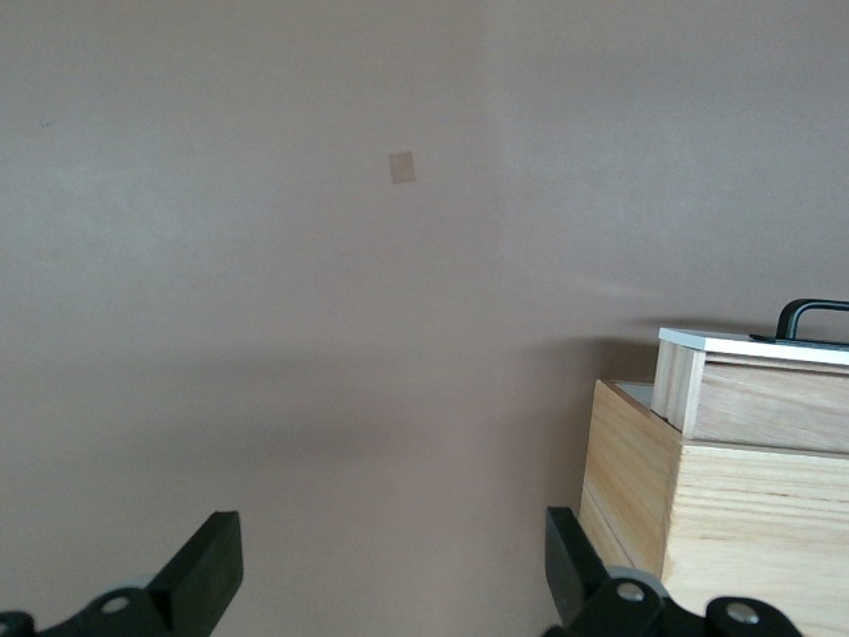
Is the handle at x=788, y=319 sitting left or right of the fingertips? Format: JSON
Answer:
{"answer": "right"}
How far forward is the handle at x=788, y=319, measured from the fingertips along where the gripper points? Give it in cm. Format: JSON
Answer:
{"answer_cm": 20.9}
